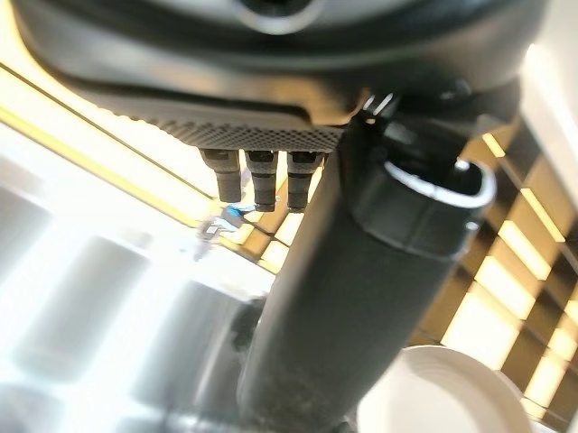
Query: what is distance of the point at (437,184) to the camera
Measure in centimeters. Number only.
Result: 5.3
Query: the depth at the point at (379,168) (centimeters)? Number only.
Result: 5.0
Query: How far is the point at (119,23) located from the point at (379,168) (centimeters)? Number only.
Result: 4.7
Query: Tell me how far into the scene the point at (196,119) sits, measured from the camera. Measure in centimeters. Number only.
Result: 6.4
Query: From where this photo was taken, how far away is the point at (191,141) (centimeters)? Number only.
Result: 7.9
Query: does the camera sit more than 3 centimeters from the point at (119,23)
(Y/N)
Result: Y.
